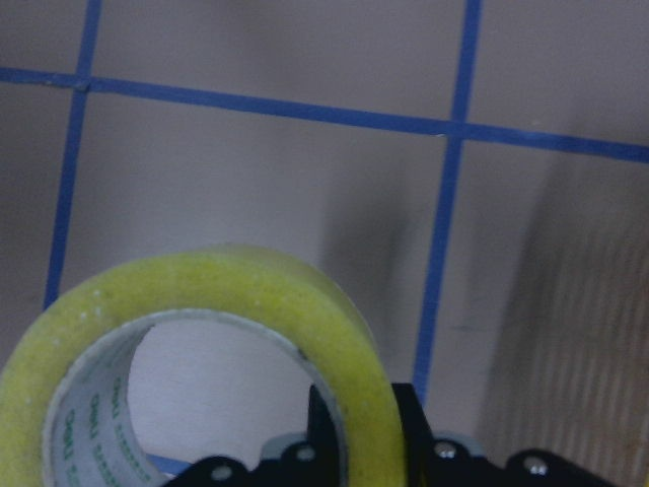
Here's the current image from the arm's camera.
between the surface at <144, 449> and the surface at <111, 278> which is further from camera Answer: the surface at <144, 449>
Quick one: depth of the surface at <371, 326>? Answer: about 28.8 centimeters
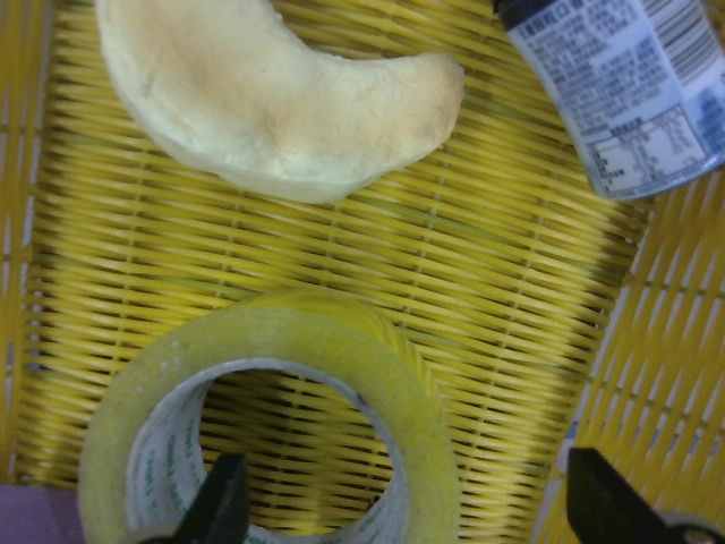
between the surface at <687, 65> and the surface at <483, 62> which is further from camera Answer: the surface at <483, 62>
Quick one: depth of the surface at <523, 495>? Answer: about 22.7 centimeters
